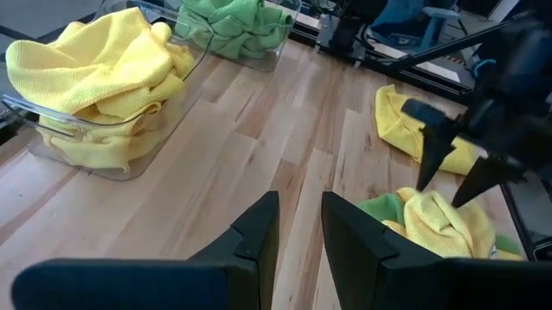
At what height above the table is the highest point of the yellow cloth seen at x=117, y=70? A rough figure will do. 13 cm
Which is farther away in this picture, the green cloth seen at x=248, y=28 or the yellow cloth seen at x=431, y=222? The green cloth
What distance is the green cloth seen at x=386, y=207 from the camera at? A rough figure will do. 40 cm
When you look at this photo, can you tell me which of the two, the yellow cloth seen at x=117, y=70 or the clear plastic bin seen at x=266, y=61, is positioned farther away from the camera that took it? The clear plastic bin
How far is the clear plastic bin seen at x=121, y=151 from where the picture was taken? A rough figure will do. 30 cm
